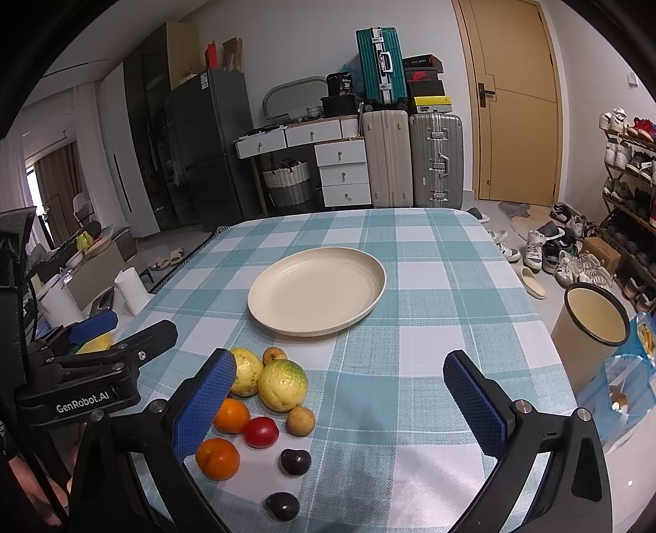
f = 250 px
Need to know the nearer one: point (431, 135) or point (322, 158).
Point (431, 135)
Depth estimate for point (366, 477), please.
0.16 meters
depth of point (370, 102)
1.39 meters
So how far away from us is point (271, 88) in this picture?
1.68 meters
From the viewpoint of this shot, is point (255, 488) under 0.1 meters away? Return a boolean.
False
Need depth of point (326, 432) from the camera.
0.21 meters
